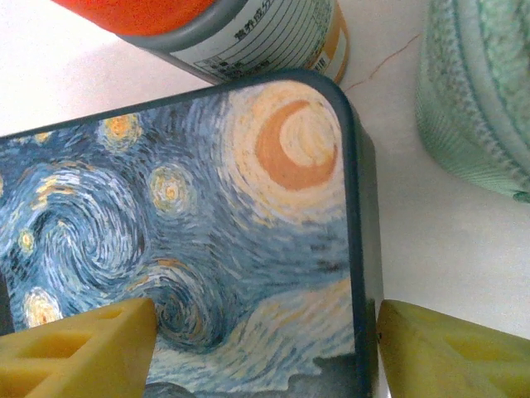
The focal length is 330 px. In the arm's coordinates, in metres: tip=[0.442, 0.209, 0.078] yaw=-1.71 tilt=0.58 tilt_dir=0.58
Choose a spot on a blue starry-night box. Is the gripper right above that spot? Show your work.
Blue starry-night box: pixel (221, 202)
Going straight down, the gripper lands at: (268, 315)
Error right in the picture ~ -0.008 m
Error up in the picture ~ 0.033 m
Picture right, in the arm's axes = (cos(yaw), sin(yaw)) = (cos(-1.71), sin(-1.71)) = (-0.139, -0.990)
Picture up, in the arm's axes = (-sin(yaw), cos(yaw)) = (0.990, -0.139)
Move = error right * picture right + error up * picture up = -0.008 * (-0.139, -0.990) + 0.033 * (0.990, -0.139) = (0.034, 0.003) m
Goal = tip + move = (0.442, 0.209) + (0.034, 0.003) = (0.476, 0.212) m
Distance to move = sqrt(0.034**2 + 0.003**2) = 0.034 m
Lined up (within 0.02 m)? 0.034 >= 0.02, so no
